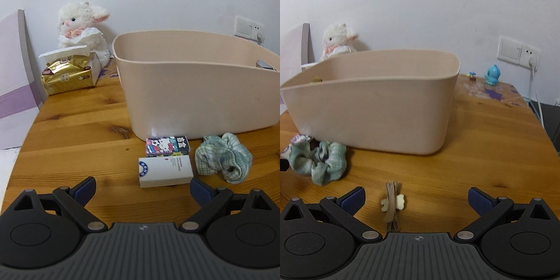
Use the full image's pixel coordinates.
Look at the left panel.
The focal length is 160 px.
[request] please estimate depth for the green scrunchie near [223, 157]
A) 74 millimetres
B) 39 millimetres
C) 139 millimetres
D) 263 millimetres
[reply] C)
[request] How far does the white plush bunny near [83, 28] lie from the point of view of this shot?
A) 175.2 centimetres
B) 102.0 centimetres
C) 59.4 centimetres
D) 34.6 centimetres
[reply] D)
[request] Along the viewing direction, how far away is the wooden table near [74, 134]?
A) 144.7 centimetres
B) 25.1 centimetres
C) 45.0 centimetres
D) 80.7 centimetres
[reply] B)
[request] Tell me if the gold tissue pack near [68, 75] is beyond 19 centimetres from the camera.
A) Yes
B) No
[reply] A)
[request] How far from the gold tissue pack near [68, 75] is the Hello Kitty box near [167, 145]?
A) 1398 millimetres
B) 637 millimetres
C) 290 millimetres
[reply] C)
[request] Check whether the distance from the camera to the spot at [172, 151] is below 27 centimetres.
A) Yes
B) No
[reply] A)
